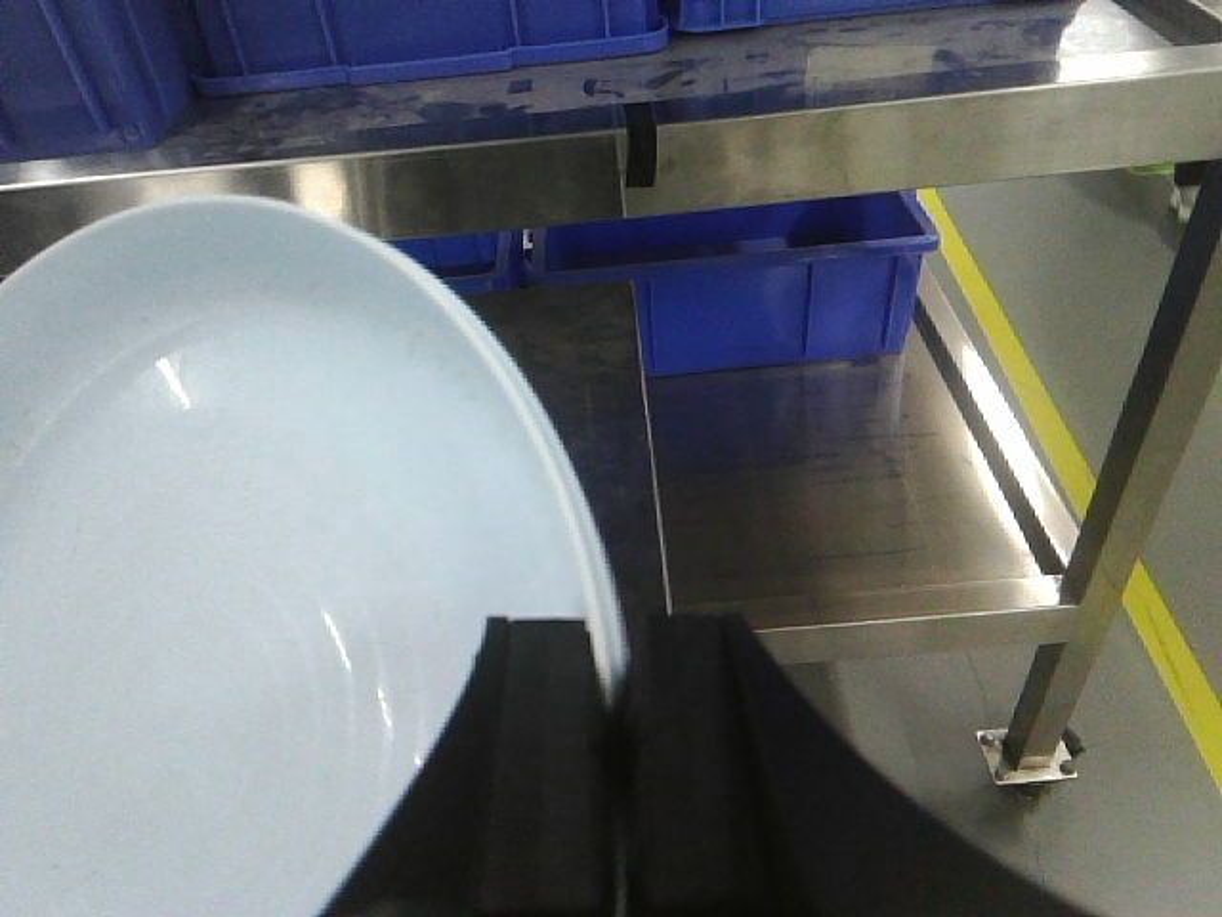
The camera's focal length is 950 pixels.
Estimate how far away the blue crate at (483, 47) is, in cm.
66.3
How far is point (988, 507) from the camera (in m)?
0.996
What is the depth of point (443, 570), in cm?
15.8
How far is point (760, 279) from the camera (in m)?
1.125
